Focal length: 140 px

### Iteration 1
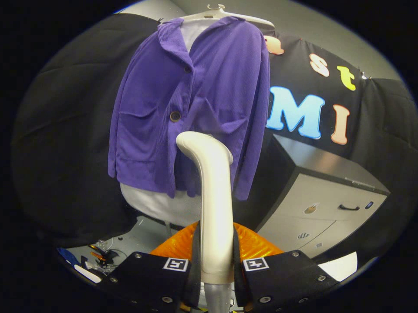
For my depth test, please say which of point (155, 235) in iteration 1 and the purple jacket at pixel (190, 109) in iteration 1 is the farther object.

Point (155, 235) in iteration 1

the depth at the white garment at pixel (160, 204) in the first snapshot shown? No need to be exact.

13 inches


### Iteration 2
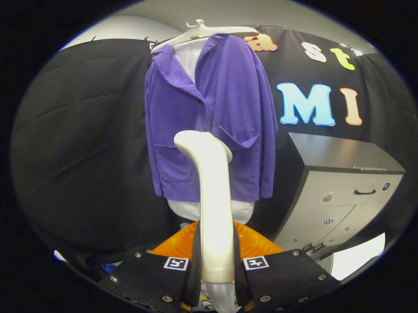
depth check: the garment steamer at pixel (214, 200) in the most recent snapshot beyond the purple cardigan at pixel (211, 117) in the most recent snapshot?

No

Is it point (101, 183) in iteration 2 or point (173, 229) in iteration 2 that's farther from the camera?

Point (173, 229) in iteration 2

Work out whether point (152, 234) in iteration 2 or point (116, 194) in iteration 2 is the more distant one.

Point (152, 234) in iteration 2

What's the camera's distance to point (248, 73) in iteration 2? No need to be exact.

11 inches

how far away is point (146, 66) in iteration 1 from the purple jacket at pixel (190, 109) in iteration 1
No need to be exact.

8 inches

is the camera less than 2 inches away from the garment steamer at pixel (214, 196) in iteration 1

No

